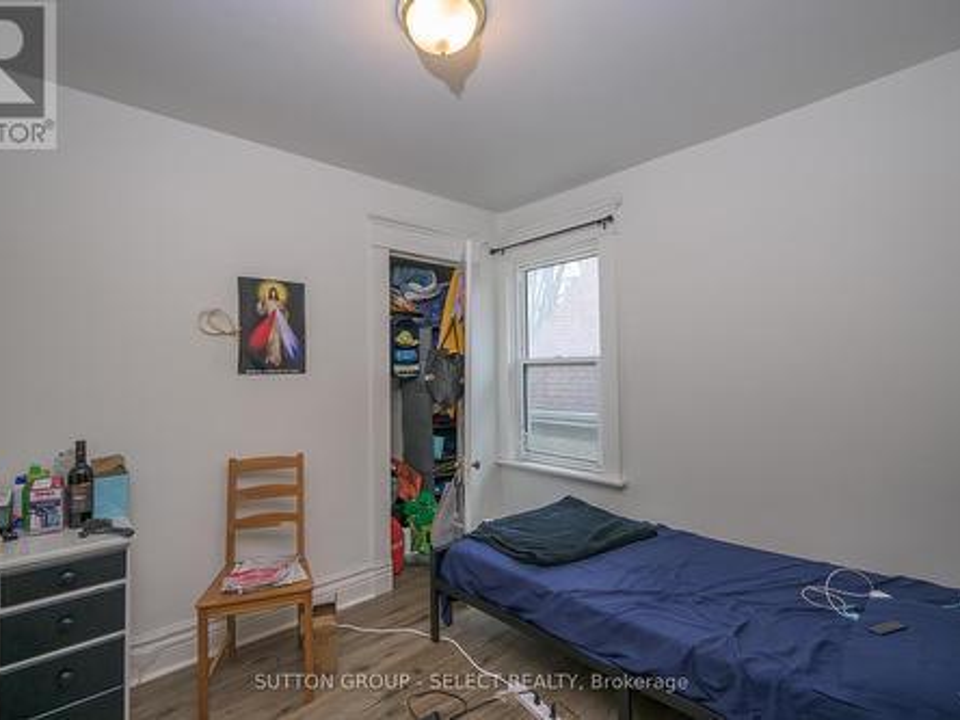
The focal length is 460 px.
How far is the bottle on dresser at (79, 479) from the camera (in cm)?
184.3
